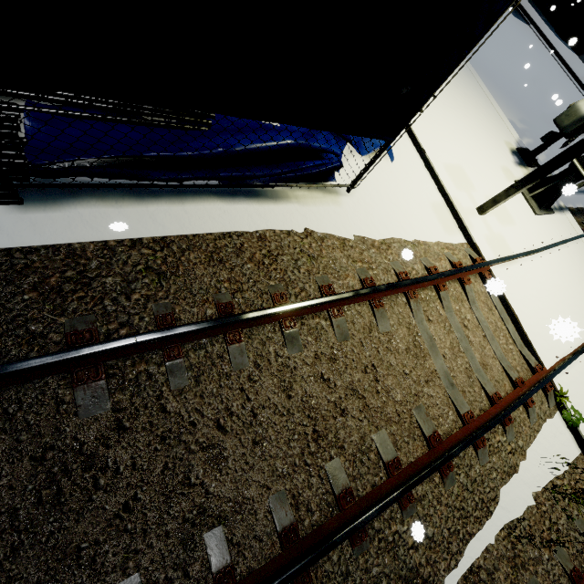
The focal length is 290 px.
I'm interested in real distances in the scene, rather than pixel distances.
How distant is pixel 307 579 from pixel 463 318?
4068 millimetres

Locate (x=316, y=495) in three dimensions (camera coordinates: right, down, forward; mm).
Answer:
(227, 1914, 2740)

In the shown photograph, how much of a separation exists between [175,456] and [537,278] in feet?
24.0

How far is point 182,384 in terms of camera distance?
2625mm

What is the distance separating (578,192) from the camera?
10375 mm

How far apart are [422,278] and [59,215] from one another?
176 inches

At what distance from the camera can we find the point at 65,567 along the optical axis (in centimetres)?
194

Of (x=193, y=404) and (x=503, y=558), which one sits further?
(x=503, y=558)

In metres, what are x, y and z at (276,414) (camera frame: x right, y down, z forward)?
(-0.16, 1.21, 2.88)

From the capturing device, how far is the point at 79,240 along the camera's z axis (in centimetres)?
286

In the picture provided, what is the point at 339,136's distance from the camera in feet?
17.0

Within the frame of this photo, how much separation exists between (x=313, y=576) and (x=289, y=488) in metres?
0.67

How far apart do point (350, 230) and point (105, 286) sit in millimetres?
3327

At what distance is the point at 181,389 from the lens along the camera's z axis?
8.55ft

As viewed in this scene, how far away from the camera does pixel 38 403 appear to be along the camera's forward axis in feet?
7.14

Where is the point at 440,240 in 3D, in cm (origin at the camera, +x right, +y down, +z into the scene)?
(276, -96, 543)

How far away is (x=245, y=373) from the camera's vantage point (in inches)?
114

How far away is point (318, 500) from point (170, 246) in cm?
293

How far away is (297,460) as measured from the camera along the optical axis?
9.19 feet

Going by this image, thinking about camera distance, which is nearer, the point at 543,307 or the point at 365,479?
the point at 365,479

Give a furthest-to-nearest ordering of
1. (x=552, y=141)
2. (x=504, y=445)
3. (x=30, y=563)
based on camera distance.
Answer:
(x=552, y=141) → (x=504, y=445) → (x=30, y=563)

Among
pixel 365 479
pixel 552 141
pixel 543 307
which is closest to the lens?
pixel 365 479

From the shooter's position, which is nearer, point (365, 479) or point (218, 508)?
point (218, 508)
